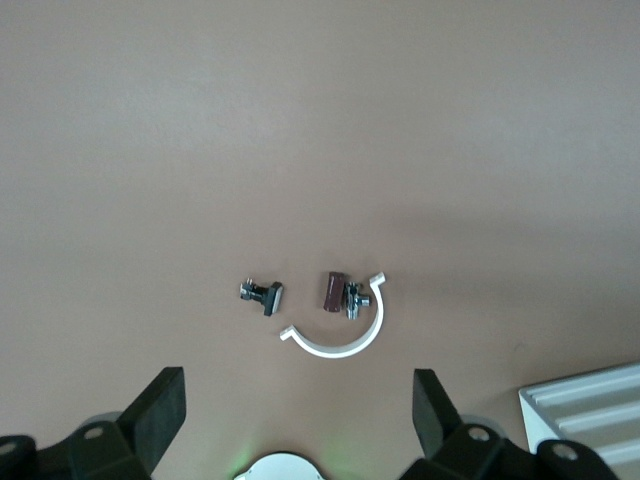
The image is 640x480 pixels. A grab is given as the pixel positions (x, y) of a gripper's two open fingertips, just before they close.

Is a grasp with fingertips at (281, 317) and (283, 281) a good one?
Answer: No

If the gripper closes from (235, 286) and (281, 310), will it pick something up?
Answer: Yes

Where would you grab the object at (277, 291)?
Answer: [[261, 315], [262, 279]]

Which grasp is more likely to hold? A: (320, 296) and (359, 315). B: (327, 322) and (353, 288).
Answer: A

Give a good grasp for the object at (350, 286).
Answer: [[324, 314], [355, 273]]

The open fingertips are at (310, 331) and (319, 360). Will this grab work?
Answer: No

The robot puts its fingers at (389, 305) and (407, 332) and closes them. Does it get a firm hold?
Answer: No

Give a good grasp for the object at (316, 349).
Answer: [[349, 329], [366, 355]]

